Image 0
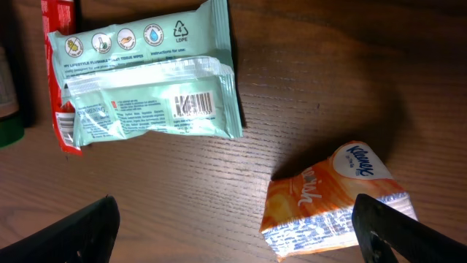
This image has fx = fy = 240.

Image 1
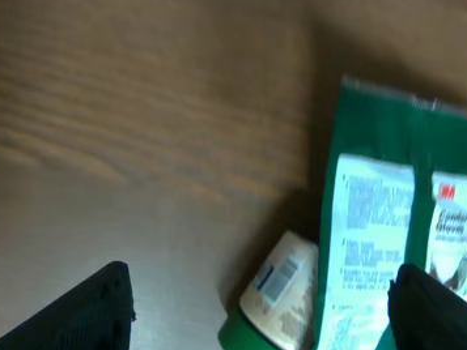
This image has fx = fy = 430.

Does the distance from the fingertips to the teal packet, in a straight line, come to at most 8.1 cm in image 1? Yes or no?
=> No.
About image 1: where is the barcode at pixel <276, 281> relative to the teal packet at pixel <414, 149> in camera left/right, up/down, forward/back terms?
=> 8.3 cm left, 7.9 cm down, 0.1 cm back.
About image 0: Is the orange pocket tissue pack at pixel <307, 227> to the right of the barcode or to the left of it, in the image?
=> Right.
